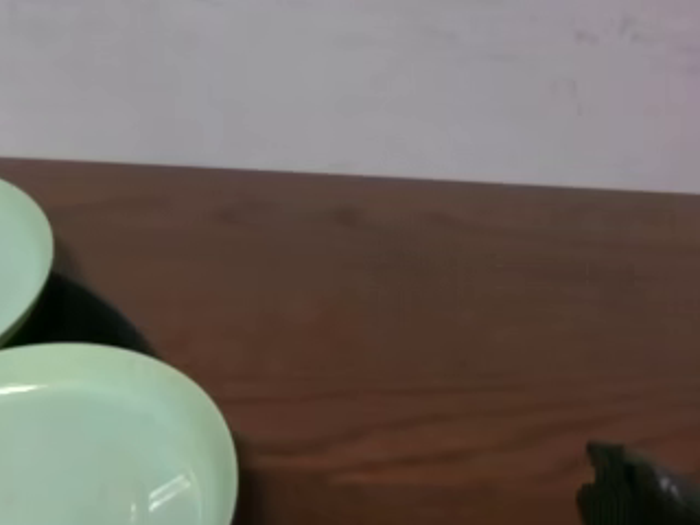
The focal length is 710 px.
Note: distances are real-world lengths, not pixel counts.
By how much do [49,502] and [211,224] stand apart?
0.898 ft

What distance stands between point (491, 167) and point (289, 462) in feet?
1.246

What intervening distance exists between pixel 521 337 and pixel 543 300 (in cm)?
5.1

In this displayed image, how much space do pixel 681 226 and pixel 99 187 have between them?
0.465m

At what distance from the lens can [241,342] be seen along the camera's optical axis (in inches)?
15.77

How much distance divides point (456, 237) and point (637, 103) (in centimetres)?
20.2

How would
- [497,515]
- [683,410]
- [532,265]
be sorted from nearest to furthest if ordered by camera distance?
[497,515] → [683,410] → [532,265]

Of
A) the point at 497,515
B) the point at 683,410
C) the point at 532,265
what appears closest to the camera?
the point at 497,515

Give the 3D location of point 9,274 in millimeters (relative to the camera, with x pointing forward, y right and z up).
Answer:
(372, -190, -7)

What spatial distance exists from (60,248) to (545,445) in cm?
31.8

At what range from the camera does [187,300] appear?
42.6 cm

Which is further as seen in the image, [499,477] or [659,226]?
[659,226]

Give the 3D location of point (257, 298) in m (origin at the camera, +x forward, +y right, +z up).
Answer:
(0.440, -0.059, -0.022)

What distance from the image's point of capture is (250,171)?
60.5 centimetres

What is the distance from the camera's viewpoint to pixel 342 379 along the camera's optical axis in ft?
1.270

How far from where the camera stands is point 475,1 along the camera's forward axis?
22.04 inches

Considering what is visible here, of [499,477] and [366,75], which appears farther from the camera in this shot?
[366,75]

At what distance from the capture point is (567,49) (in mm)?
590

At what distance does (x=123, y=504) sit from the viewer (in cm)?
27.3

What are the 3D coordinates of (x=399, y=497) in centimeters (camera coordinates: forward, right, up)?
(32.4, 2.0, -10.4)

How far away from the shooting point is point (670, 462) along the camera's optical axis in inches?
14.84

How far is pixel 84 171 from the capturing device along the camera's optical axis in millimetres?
563

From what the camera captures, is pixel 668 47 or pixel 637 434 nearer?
pixel 637 434
